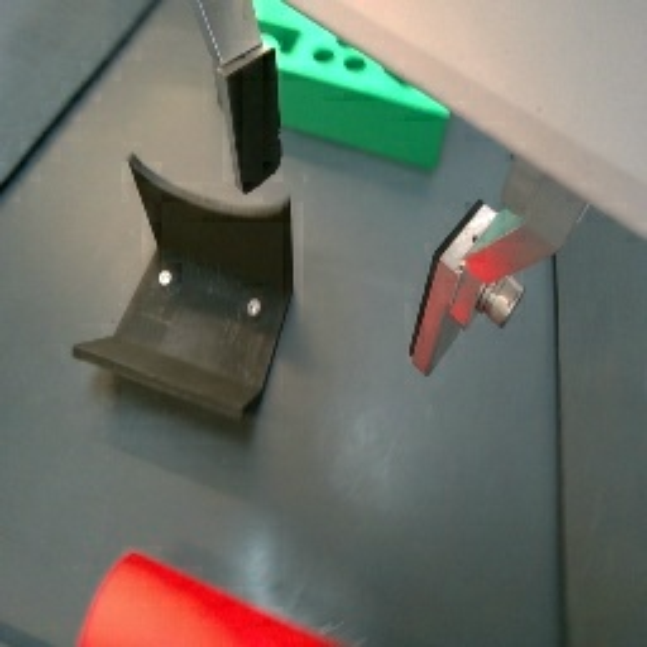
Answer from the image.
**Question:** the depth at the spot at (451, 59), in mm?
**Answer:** The spot at (451, 59) sits about 68 mm away.

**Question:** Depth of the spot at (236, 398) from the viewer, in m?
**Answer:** Close to 0.252 m.

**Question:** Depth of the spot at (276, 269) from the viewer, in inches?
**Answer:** Maybe 12.1 in.

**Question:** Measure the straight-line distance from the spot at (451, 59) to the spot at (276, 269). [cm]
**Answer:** Roughly 24.4 cm.

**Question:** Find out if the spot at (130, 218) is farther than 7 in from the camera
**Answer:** yes

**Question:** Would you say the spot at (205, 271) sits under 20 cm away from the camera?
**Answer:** no

